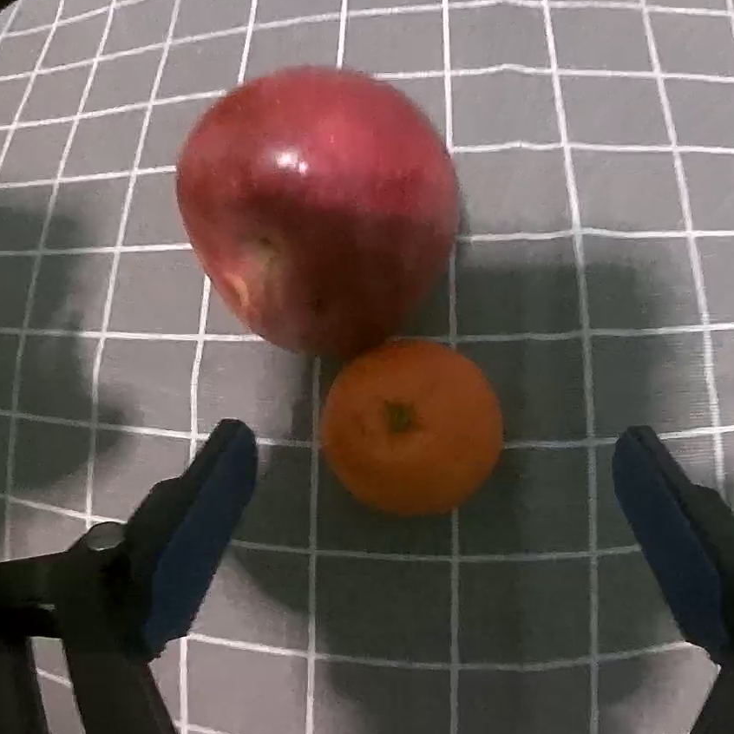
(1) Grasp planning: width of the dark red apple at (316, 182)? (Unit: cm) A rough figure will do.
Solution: 6 cm.
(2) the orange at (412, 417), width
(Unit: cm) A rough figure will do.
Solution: 4 cm.
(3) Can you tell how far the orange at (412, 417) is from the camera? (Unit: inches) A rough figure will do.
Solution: 4 in.
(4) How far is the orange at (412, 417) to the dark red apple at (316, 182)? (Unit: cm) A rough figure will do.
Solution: 5 cm.
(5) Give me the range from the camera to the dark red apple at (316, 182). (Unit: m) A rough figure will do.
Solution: 0.10 m.
